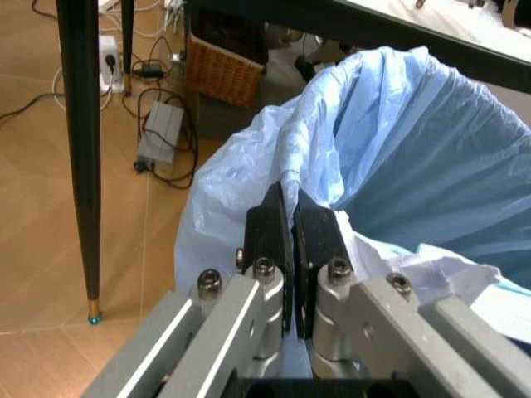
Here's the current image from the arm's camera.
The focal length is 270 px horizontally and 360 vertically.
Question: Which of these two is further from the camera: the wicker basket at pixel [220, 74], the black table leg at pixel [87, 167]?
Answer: wicker basket

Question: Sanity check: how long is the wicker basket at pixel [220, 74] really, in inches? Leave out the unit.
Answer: 11.5

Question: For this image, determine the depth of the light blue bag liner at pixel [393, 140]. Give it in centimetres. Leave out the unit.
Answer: 20.2

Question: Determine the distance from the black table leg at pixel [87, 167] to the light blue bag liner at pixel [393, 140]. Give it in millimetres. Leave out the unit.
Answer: 495

